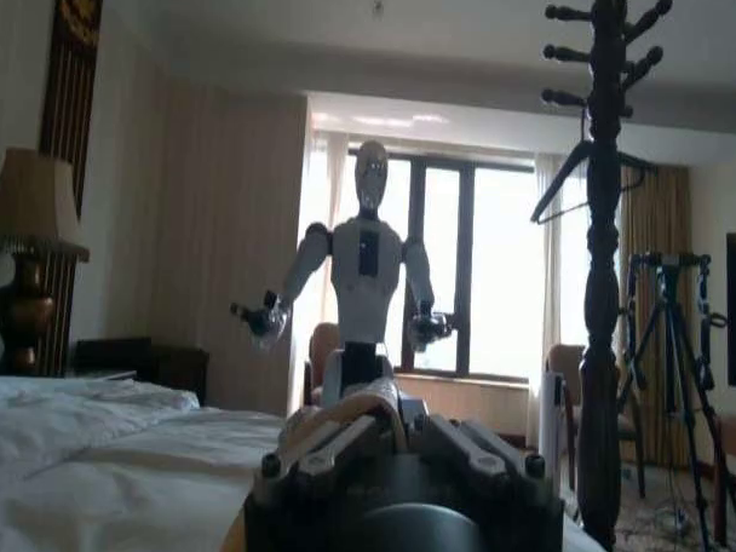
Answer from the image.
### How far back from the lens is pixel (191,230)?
3236 millimeters

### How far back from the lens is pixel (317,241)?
1609 millimeters

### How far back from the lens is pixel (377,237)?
1602 millimeters

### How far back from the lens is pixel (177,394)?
1284 millimeters

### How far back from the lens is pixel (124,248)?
2787 millimeters

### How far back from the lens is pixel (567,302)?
4218 millimeters

